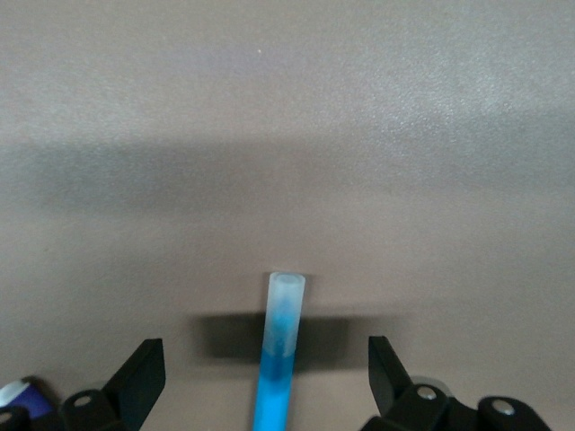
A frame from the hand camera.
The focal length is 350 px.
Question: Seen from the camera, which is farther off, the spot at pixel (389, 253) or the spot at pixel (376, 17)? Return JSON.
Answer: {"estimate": "spot at pixel (389, 253)"}

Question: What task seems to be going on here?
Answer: Picking up a blue stick-like object

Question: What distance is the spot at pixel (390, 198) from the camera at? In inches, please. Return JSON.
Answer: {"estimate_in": 5.7}

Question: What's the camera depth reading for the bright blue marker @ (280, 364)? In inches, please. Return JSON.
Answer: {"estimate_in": 6.0}

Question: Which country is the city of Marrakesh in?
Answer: Morocco

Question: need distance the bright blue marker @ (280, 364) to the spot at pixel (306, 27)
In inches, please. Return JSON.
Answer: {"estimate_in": 5.4}

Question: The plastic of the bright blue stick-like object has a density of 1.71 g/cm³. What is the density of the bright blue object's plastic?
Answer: The density of its plastic is 1.71 g/cm³.

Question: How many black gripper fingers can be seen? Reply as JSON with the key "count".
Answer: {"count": 2}

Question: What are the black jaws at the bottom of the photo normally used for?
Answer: They are used to grip and hold objects.

